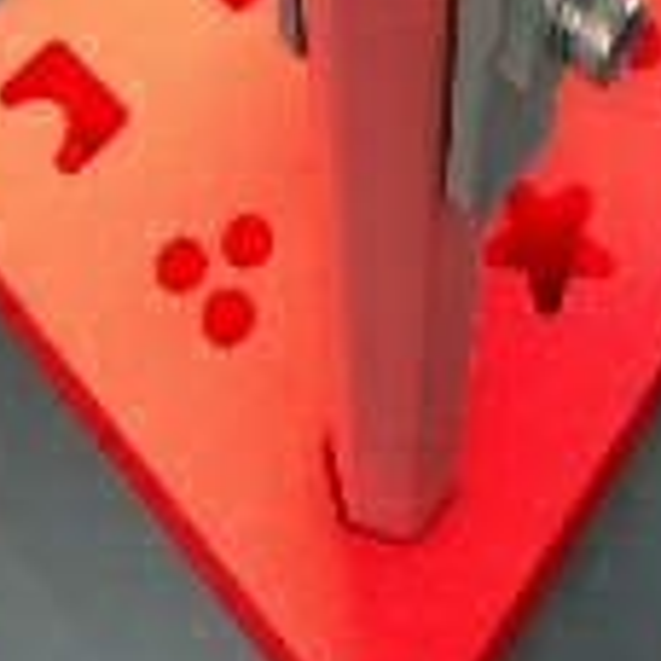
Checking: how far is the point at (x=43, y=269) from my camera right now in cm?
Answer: 26.8
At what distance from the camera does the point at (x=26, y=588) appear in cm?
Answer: 28.2
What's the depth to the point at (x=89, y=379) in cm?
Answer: 25.2
